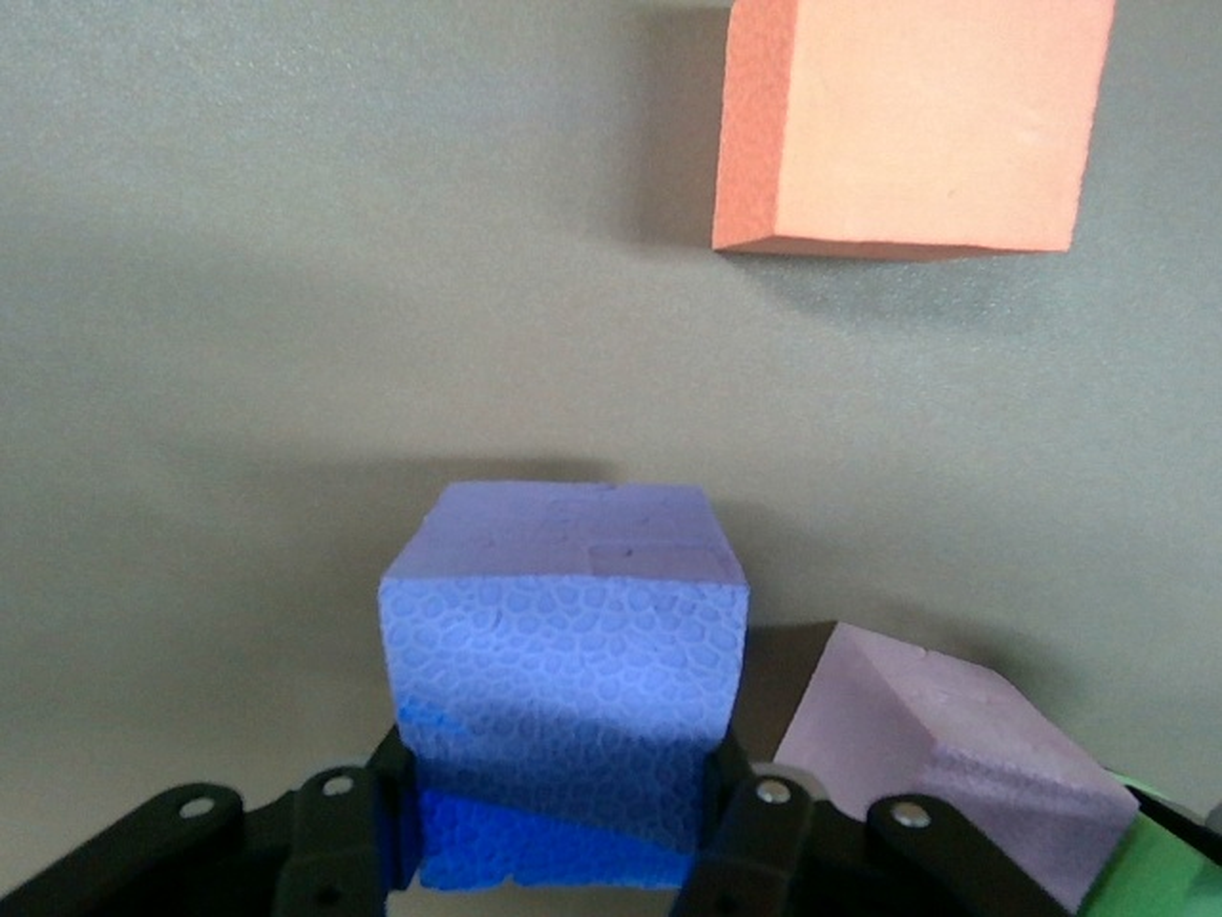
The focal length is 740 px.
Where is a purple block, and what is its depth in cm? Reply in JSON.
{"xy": [898, 717], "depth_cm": 18.4}
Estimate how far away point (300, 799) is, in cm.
11.1
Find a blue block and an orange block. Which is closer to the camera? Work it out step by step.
Blue block: pixel (566, 619), depth ≈ 11.8 cm
Orange block: pixel (898, 128), depth ≈ 13.9 cm
Comparison: 11.8 < 13.9
Closer: blue block
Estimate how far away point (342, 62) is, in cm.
18.0
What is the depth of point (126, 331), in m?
0.190
